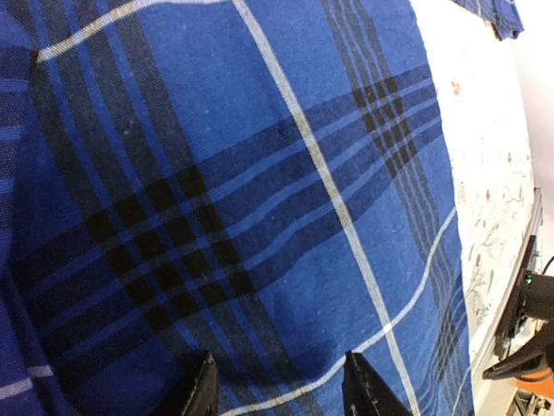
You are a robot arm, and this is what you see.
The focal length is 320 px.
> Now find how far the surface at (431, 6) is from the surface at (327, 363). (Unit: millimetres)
Approximately 226 millimetres
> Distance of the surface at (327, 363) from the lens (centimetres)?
Approximately 9.9 centimetres
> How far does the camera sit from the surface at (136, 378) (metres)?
Approximately 0.074 metres
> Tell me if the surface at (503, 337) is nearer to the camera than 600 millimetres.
Yes
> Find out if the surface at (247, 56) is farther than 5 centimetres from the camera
Yes
